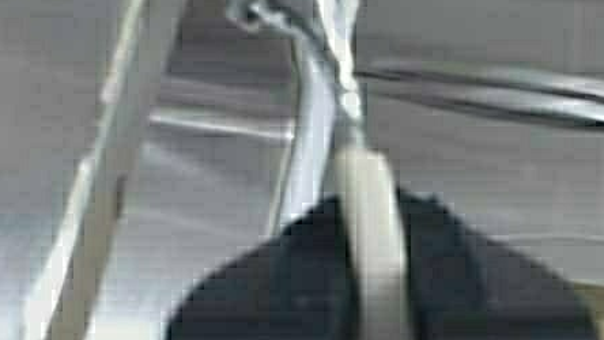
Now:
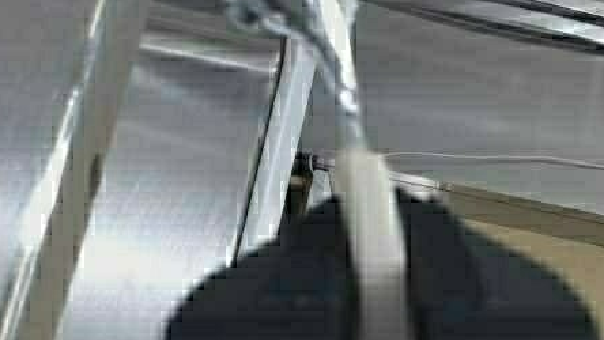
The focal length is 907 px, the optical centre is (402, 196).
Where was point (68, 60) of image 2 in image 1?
[89, 98]
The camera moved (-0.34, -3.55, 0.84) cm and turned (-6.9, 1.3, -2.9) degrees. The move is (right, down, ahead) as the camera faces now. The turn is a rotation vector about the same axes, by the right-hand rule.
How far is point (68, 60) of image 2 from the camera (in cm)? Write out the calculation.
In image 1: (89, 98)
Lens distortion: small
Without the rotation = (89, 98) rotated by (6.9, -1.3, 2.9) degrees = (67, -33)
Shift in y = -33 - 60 = -93 px
Pixels from centre = -33 - 196 = -229 px
Depth = (focal length · move down - pixels from centre · move ahead) / shift = (907 · (-3.55) - (-229) · 0.84) / (-93) = (-3219.85 - (-192.36)) / (-93) = -3027.49 / (-93) = 32.6 cm
